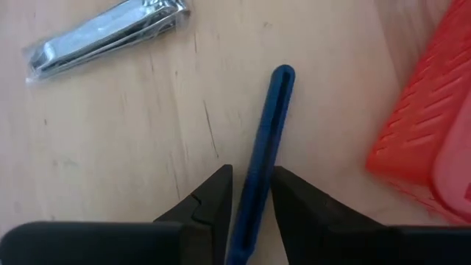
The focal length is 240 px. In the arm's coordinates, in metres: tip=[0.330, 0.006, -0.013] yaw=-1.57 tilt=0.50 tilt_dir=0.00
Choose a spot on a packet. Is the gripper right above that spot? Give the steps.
Packet: pixel (110, 33)
Where the gripper would land: (256, 175)
Error right in the picture ≈ -0.066 m
Error up in the picture ≈ 0.063 m
Picture right, in the arm's axes = (cos(yaw), sin(yaw)) = (cos(-1.57), sin(-1.57)) = (0.001, -1.000)
Picture up, in the arm's axes = (-sin(yaw), cos(yaw)) = (1.000, 0.001)
Move = error right * picture right + error up * picture up = -0.066 * (0.001, -1.000) + 0.063 * (1.000, 0.001) = (0.063, 0.066) m
New position = tip + move = (0.330, 0.006) + (0.063, 0.066) = (0.393, 0.072) m
Distance to move = sqrt(0.063^2 + 0.066^2) = 0.091 m
Lined up (within 0.02 m)? 0.091 >= 0.02, so no
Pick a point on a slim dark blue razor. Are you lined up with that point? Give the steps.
Slim dark blue razor: pixel (264, 140)
Where the gripper would land: (256, 175)
Error right in the picture ≈ 0.003 m
Error up in the picture ≈ 0.015 m
Picture right, in the arm's axes = (cos(yaw), sin(yaw)) = (cos(-1.57), sin(-1.57)) = (0.001, -1.000)
Picture up, in the arm's axes = (-sin(yaw), cos(yaw)) = (1.000, 0.001)
Move = error right * picture right + error up * picture up = 0.003 * (0.001, -1.000) + 0.015 * (1.000, 0.001) = (0.015, -0.003) m
New position = tip + move = (0.330, 0.006) + (0.015, -0.003) = (0.345, 0.003) m
Distance to move = sqrt(0.015^2 + (-0.003)^2) = 0.015 m
Lined up (within 0.02 m)? 0.015 < 0.02, so yes
